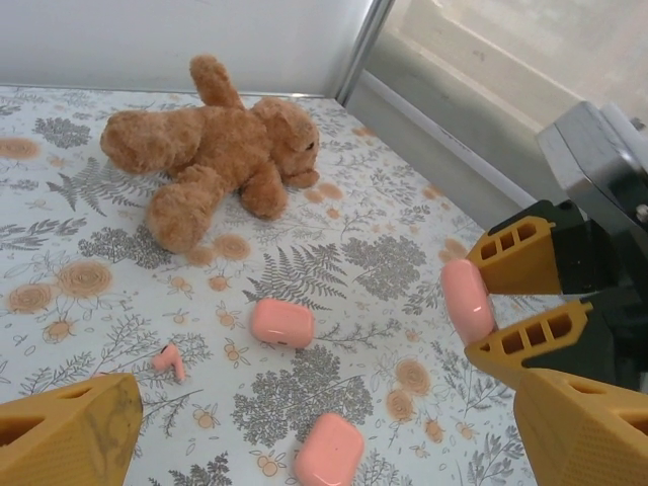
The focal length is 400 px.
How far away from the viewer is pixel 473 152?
81.7 centimetres

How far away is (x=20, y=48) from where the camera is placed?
530mm

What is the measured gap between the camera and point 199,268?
404 millimetres

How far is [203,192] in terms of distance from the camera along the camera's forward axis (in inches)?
15.89

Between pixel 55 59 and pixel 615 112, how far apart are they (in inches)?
26.63

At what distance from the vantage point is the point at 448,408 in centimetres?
39.8

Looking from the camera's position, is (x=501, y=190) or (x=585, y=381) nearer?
(x=585, y=381)

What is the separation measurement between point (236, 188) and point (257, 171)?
0.03m

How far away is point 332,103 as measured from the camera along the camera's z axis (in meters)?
0.87

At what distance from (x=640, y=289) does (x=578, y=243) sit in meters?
0.05

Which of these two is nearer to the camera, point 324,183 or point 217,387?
point 217,387

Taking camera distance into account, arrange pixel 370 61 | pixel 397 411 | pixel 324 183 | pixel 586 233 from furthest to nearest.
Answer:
pixel 370 61, pixel 324 183, pixel 397 411, pixel 586 233

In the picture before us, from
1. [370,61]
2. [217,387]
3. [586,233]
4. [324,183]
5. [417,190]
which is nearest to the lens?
[586,233]

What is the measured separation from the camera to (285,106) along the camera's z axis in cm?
52.7

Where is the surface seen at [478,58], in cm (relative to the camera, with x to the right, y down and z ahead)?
(31.0, -36.2, 77.3)

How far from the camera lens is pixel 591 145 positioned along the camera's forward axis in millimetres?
146

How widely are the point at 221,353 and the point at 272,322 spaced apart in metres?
0.05

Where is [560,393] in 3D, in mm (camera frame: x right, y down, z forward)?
(47, 29, 77)

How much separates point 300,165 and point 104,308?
31.7cm

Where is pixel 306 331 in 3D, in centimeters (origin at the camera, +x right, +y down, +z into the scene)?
(-1.3, 8.3, 37.4)

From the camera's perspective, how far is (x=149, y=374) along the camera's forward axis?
310 mm

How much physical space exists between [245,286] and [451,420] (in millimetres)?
244

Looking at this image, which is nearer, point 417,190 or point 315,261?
point 315,261
